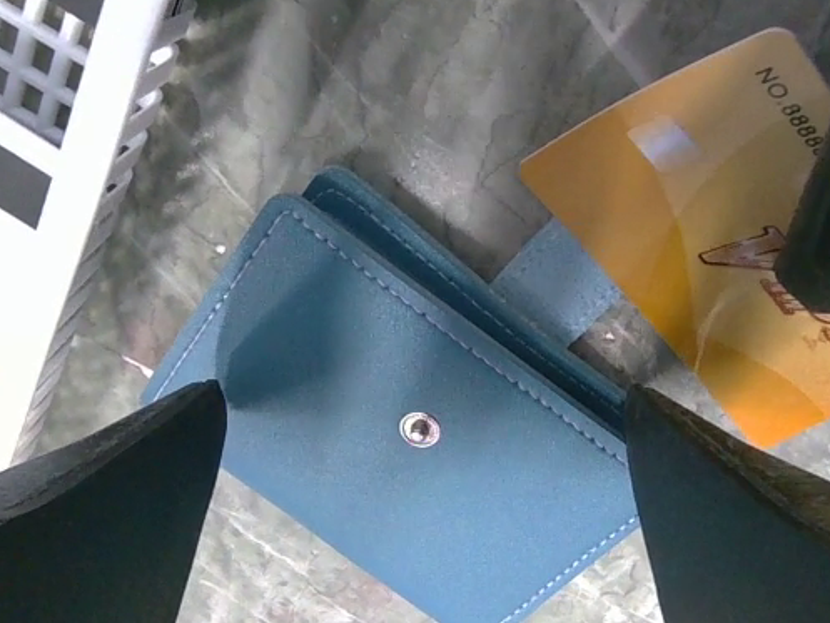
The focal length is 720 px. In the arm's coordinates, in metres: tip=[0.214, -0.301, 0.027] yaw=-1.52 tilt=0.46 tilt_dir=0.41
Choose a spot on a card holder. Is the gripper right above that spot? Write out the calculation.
Card holder: at (471, 515)
Going straight down, the gripper lands at: (422, 394)
Gap right in the picture ≈ 0.010 m
Gap up in the picture ≈ -0.033 m
Picture right, in the arm's axes = (cos(yaw), sin(yaw)) = (cos(-1.52), sin(-1.52)) = (0.051, -0.999)
Picture up, in the arm's axes = (-sin(yaw), cos(yaw)) = (0.999, 0.051)
Move = gap right × picture right + gap up × picture up = 0.010 × (0.051, -0.999) + (-0.033) × (0.999, 0.051) = (-0.032, -0.012) m
Goal = tip + move = (0.214, -0.301) + (-0.032, -0.012) = (0.182, -0.313) m
Distance to move = √((-0.032)² + (-0.012)²) = 0.034 m
Lined up (within 0.02 m)? 0.034 ≥ 0.02, so no
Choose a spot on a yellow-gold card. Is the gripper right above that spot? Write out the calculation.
Yellow-gold card: at (673, 179)
Going straight down, the gripper lands at: (422, 394)
Gap right in the picture ≈ 0.044 m
Gap up in the picture ≈ 0.046 m
Picture right, in the arm's axes = (cos(yaw), sin(yaw)) = (cos(-1.52), sin(-1.52)) = (0.051, -0.999)
Picture up, in the arm's axes = (-sin(yaw), cos(yaw)) = (0.999, 0.051)
Move = gap right × picture right + gap up × picture up = 0.044 × (0.051, -0.999) + 0.046 × (0.999, 0.051) = (0.048, -0.042) m
Goal = tip + move = (0.214, -0.301) + (0.048, -0.042) = (0.262, -0.343) m
Distance to move = √(0.048² + (-0.042)²) = 0.064 m
Lined up (within 0.02 m)? 0.064 ≥ 0.02, so no
